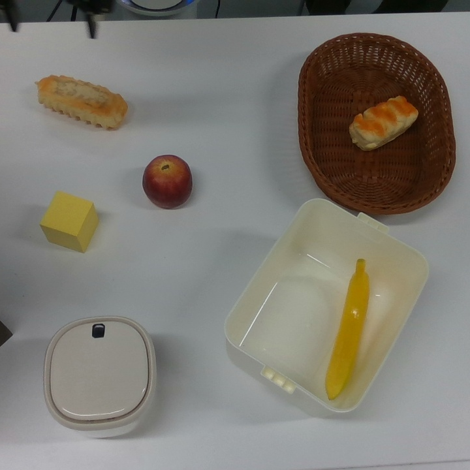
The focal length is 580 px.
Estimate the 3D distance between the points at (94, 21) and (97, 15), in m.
0.009
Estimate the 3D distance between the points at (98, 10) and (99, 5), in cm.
1.5
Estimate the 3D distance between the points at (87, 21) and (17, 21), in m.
0.09
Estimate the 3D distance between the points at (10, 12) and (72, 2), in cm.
8.6
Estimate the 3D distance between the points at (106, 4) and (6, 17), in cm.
12.3
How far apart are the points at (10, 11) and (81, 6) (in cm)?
8.9
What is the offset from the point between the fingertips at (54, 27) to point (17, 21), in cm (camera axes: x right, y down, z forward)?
-4.3, -0.7, -0.1
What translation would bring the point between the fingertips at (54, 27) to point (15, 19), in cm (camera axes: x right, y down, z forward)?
-4.3, -0.6, -0.8
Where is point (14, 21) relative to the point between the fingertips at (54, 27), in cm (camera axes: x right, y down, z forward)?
-4.3, -0.3, -1.4
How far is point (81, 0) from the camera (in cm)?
62.5
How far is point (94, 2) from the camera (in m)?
0.64
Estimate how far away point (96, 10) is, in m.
0.64
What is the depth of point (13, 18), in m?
0.67
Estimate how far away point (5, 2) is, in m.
0.64
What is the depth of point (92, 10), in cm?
63.6
